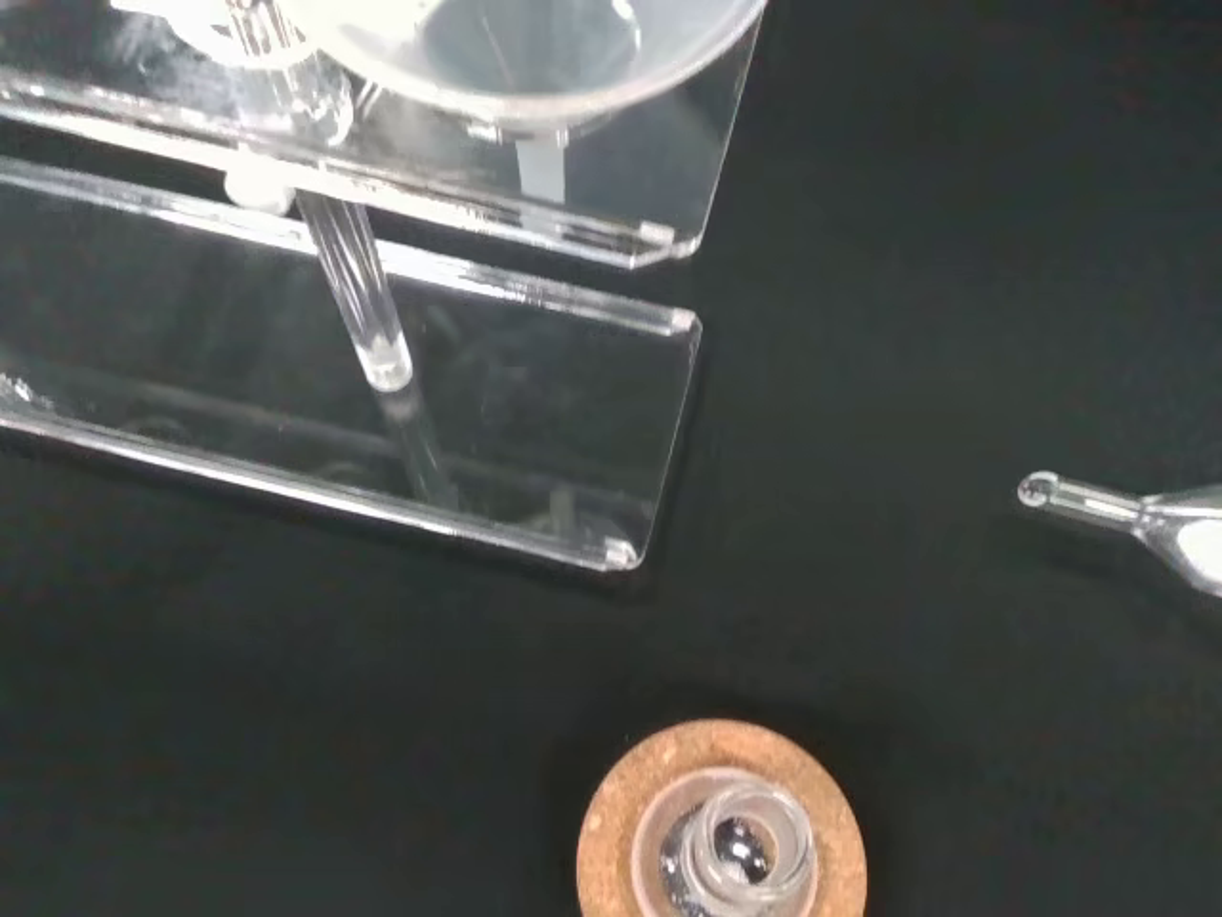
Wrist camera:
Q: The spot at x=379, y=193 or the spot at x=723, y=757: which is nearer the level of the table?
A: The spot at x=723, y=757.
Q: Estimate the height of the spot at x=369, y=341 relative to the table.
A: 3.2 centimetres.
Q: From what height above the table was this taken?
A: 35.9 centimetres.
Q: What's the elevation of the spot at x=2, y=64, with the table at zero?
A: 17.5 centimetres.
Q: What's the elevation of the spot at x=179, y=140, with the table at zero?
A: 17.1 centimetres.
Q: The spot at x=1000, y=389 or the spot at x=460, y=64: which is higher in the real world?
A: The spot at x=460, y=64.
